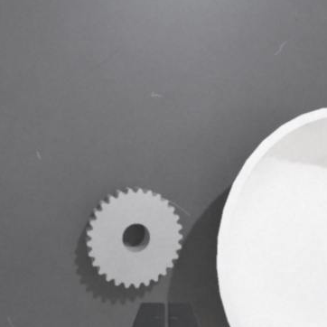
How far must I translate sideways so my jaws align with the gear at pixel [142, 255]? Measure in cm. Left 0.8 cm.
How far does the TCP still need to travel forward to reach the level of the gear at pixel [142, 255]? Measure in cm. Roughly 2.8 cm.
